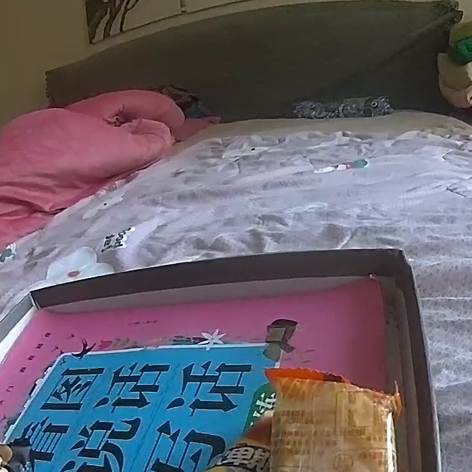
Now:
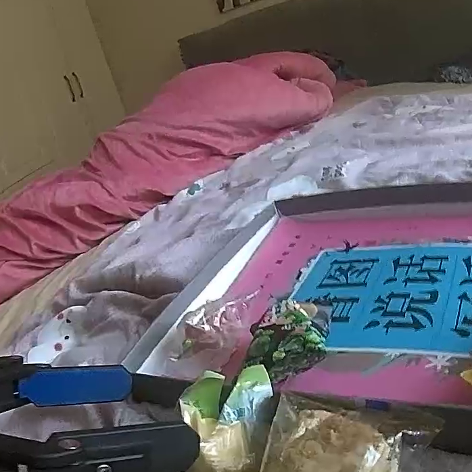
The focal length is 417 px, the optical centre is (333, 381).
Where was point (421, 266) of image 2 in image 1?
[138, 380]
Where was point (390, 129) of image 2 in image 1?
[203, 178]
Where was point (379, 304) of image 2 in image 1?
[82, 438]
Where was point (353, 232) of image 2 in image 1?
[96, 329]
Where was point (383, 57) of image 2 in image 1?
[239, 92]
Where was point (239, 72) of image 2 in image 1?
[65, 119]
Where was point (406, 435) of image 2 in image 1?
out of view
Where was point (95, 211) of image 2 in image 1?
out of view
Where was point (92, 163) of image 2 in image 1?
out of view
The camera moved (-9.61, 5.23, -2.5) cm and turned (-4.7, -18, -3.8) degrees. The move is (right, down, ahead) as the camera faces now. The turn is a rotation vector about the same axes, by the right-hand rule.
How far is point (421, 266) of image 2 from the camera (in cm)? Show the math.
Match in image 1: (138, 380)
Lens distortion: too large to triangulate
Depth by eye ~ 26.6 cm
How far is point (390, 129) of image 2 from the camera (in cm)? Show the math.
Match in image 1: (203, 178)
Lens distortion: too large to triangulate
Depth by eye ~ 61.7 cm
